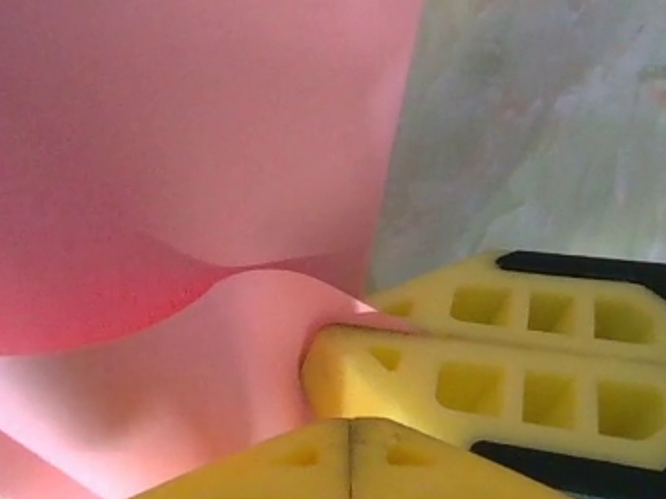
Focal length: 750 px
Checking: how far is the point at (209, 358) from my camera right now? (Unit: mm) Tell me briefly. Roughly 117 millimeters.
Checking: how far is the point at (523, 464) from my camera right now? (Unit: mm) Tell me briefly. Roughly 106 millimeters.
Checking: how far is the point at (606, 116) from my camera right now? (Unit: mm) Tell me briefly. Roughly 236 millimeters.
Checking: how far is the point at (131, 358) from my camera right now? (Unit: mm) Tell me briefly. Roughly 105 millimeters.
Checking: how far is the point at (555, 6) from my camera right now? (Unit: mm) Tell me briefly. Roughly 184 millimeters.
Checking: how far is the point at (116, 267) from my camera right now? (Unit: mm) Tell me briefly. Roughly 100 millimeters.
What's the camera depth reading for the point at (201, 25)? (Unit: mm) Tell me briefly. Approximately 99 millimeters.
